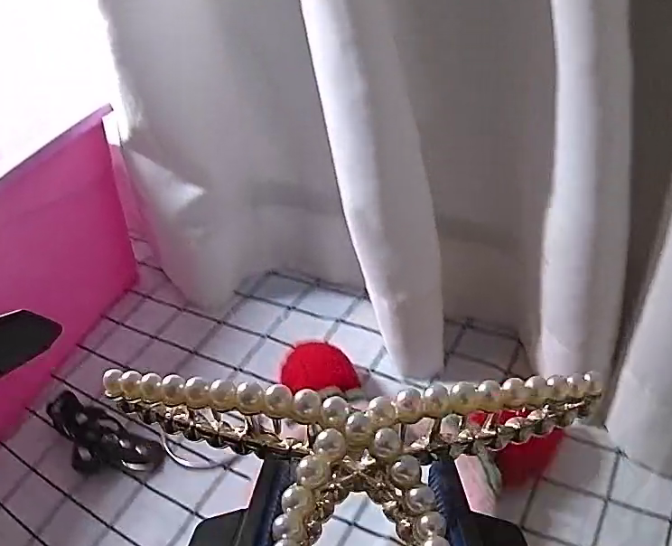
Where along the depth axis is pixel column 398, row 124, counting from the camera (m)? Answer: 0.295
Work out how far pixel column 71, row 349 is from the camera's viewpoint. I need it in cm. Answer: 45.9
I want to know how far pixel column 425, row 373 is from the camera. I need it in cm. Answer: 38.9
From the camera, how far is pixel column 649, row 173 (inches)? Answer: 10.3
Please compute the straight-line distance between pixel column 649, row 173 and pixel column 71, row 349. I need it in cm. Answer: 46.6
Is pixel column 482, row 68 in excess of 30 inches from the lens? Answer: no
